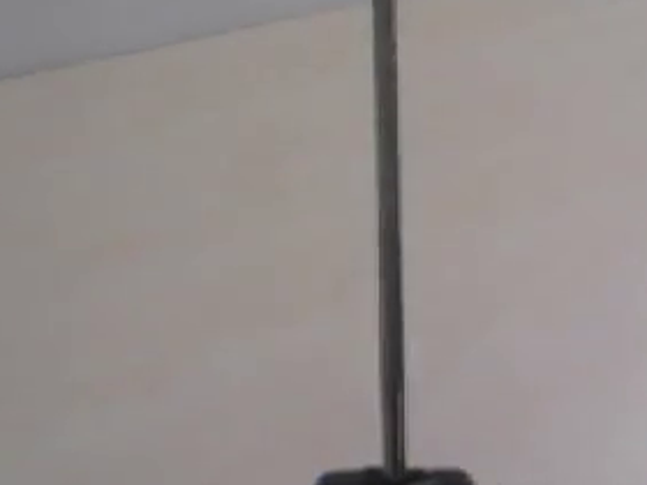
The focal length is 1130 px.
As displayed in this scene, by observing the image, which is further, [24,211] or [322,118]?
[322,118]

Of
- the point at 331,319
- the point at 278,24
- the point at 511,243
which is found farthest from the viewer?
the point at 278,24

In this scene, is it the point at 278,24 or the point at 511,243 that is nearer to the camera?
the point at 511,243

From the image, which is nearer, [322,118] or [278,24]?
[322,118]

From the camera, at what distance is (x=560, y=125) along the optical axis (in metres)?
0.526

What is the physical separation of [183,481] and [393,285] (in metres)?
0.112

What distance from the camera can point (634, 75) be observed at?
1.913 ft

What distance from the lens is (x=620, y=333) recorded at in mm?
420

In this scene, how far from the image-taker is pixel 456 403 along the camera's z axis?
14.67 inches

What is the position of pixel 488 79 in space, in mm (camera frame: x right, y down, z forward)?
(79, -78, 543)

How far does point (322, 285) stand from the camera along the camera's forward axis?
0.402 meters

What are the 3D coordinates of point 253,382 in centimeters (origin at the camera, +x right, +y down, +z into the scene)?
(-2.2, 4.4, 35.9)

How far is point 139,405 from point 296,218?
0.369ft

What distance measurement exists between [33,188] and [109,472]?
0.126 meters

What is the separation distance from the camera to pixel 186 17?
1.639 feet

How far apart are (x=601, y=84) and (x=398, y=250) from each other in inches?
8.09

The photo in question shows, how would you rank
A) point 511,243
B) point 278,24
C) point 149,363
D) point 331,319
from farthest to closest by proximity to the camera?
point 278,24 → point 511,243 → point 331,319 → point 149,363

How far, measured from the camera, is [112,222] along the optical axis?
1.312 feet

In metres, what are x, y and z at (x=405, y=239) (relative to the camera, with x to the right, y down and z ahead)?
(0.031, -0.001, 0.433)

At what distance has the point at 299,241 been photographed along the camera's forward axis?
416 mm

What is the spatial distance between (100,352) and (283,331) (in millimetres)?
61

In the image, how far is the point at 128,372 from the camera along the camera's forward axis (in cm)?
34.9

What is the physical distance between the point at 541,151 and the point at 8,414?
0.899 feet
